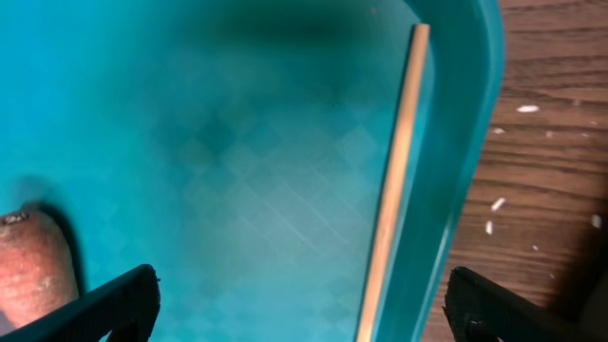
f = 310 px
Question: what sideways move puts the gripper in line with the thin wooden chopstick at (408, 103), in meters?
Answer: Right: 0.038 meters

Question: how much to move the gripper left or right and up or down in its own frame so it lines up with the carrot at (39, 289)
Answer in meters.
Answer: Left: 0.110 meters, then down: 0.028 meters

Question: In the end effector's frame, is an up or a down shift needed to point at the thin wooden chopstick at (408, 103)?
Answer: Up

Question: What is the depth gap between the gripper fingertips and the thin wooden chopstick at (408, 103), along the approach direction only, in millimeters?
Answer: 37 millimeters

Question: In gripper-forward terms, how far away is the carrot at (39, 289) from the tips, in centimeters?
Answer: 2.3 centimeters

